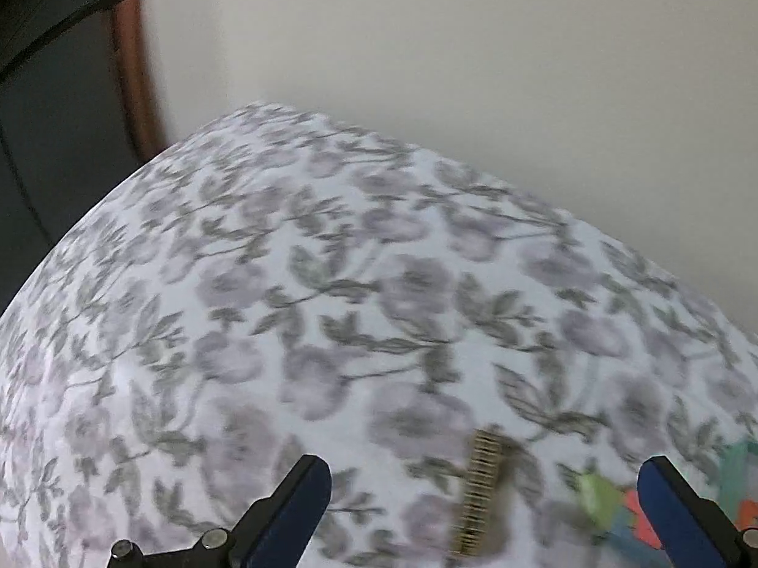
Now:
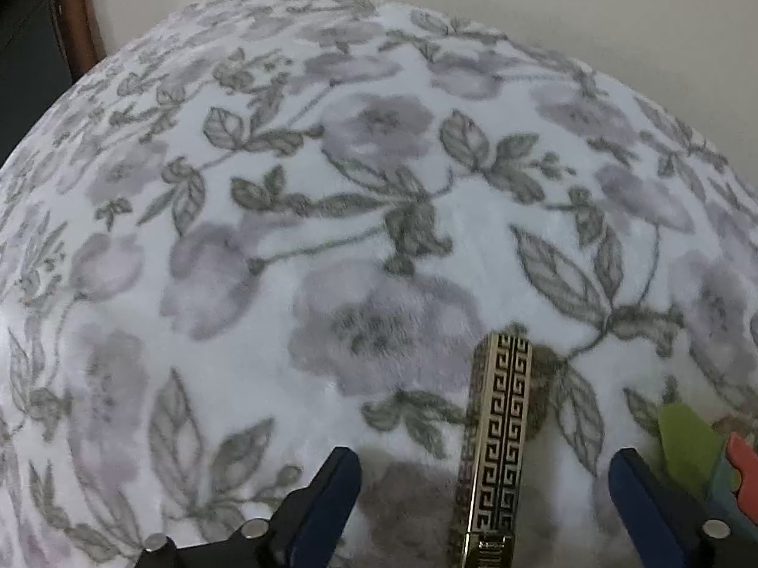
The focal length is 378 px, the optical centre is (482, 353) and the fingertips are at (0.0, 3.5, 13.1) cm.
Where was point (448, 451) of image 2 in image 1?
[452, 491]
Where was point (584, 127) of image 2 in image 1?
[556, 278]
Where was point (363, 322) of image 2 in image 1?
[408, 420]
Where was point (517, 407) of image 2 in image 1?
[490, 469]
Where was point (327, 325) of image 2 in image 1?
[387, 419]
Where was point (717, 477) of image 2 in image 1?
[616, 518]
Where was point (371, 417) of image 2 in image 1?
[412, 470]
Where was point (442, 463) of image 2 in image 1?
[448, 497]
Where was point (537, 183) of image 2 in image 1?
[515, 332]
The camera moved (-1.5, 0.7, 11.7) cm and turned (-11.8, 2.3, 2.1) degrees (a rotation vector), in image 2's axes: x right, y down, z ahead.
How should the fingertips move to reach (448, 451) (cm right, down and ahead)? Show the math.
In image 1: (452, 491)
Lens distortion: too large to triangulate
Depth ≈ 12.8 cm
Right of the camera = (x − centre x) × depth / focal length = (448 − 482) × 12.8 / 378 = -1.2 cm
Down from the camera = (y − centre y) × depth / focal length = (451 − 353) × 12.8 / 378 = 3.3 cm
Offset = (right, down, depth) − fingertips = (-1.2, 3.3, 12.8) − (0.0, 3.5, 13.1) = (-1.2, -0.2, -0.3) cm
Between the fingers? yes
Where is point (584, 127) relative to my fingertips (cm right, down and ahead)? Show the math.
In image 1: (556, 278)
Lens distortion: too large to triangulate
Depth ≈ 20.6 cm
Right of the camera ≈ 6.6 cm
Down from the camera ≈ -14.7 cm
Offset = (right, down, depth) − fingertips = (6.6, -14.7, 20.6) − (0.0, 3.5, 13.1) = (6.6, -18.2, 7.5) cm
Between the fingers? no
